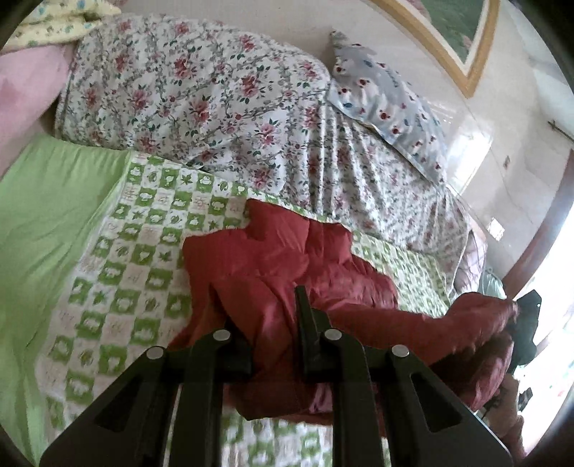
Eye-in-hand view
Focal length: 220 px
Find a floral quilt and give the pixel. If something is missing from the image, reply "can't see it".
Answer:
<201, 100>
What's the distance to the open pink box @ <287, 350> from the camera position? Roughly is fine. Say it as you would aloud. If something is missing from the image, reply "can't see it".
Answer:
can't see it
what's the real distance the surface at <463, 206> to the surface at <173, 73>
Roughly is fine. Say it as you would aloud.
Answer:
Forty-eight inches
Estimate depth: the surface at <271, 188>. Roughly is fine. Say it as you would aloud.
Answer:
Twenty-one inches
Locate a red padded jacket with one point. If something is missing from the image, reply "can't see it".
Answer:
<273, 266>
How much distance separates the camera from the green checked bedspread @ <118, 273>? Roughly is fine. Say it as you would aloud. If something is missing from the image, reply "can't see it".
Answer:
Eleven inches
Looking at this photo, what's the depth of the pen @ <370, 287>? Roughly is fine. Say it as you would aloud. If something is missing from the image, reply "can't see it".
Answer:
can't see it
